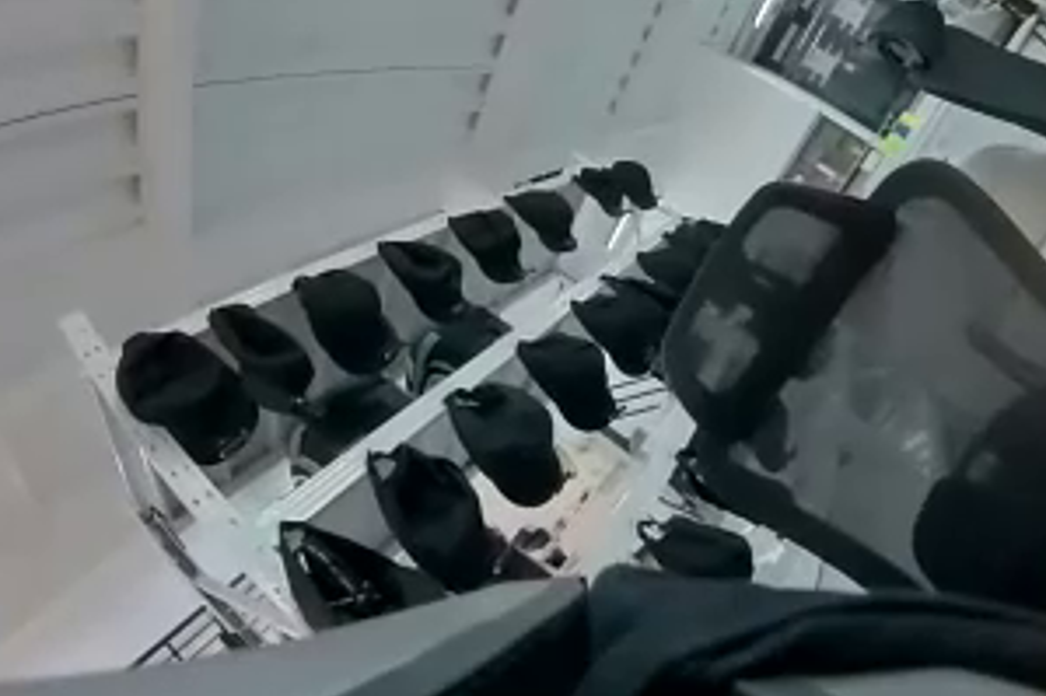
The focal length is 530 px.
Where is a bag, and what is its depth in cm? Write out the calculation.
Pixel: (502, 428)
Opposite edges: (490, 385), (530, 505)
Apparent span = √((530 - 490)² + (505 - 385)²) = 126 px
Actual span ≈ 22.9 cm
Distance = focal length × actual span / apparent span = 530 × 22.9 / 126 = 96.3 cm
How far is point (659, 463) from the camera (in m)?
1.087
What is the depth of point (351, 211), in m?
2.486
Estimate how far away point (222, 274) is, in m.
1.941
